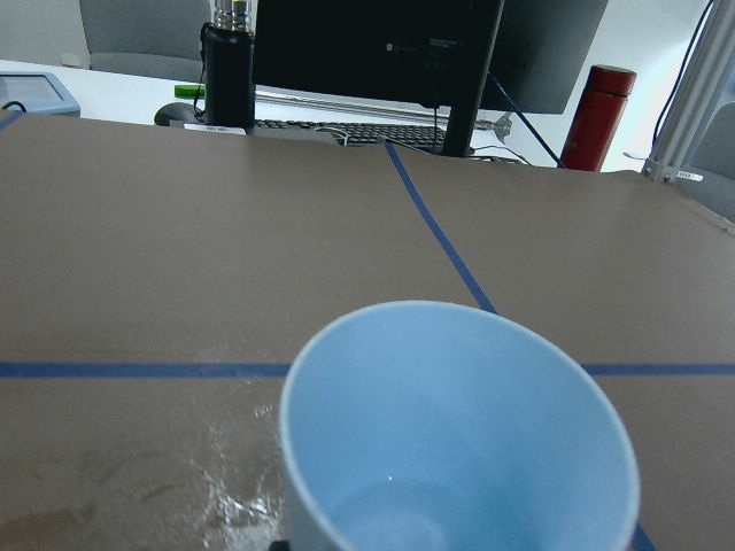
Which sits closer to the camera, the spot at pixel (616, 307) or the spot at pixel (85, 355), in this frame?
=> The spot at pixel (85, 355)
Figure out the depth difference between the spot at pixel (30, 76) and the closer spot at pixel (629, 303)
Round it.
=> 20 in
What distance is there between the spot at pixel (106, 494) and the spot at pixel (472, 245)? Round it.
=> 13 in
Which is farther from the spot the photo was taken from, the spot at pixel (106, 494) or the spot at pixel (627, 219)?
=> The spot at pixel (627, 219)
the depth at the spot at pixel (472, 245)? Round it.
=> 18 in
Determine the distance from the spot at pixel (616, 307) to the spot at pixel (627, 219). Round it.
=> 8 in
In the actual world, the spot at pixel (30, 76) is how far from the spot at pixel (85, 355)? Round it.
=> 34 in
